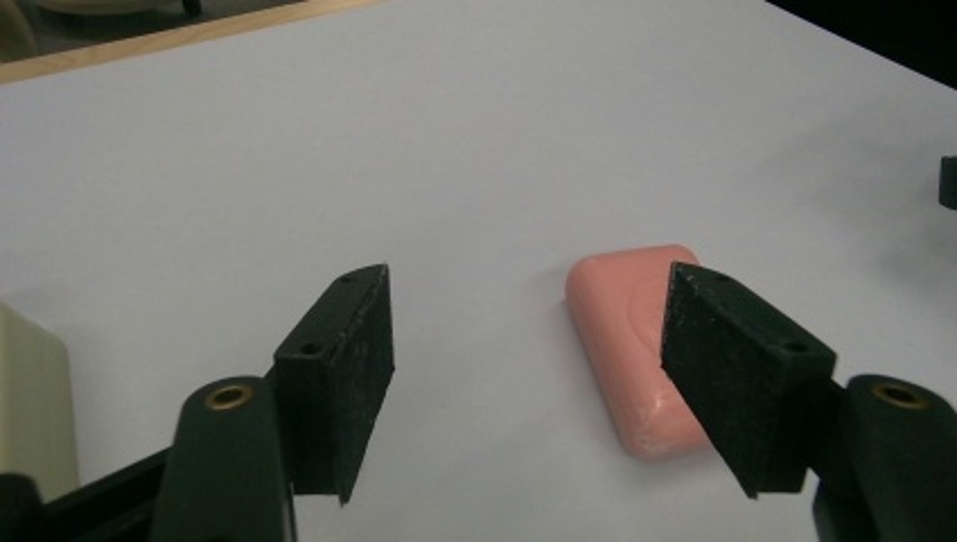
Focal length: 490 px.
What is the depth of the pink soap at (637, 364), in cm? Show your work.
Real size ~ 7.8 cm
Edge pixels: (630, 251), (643, 458)
Apparent size = sqrt((643 - 630)**2 + (458 - 251)**2) = 207 px
Depth = focal length * real size / apparent size = 490 * 7.8 / 207 = 18.5 cm
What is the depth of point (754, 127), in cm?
29.9
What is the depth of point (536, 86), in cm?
31.5
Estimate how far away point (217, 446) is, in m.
0.06
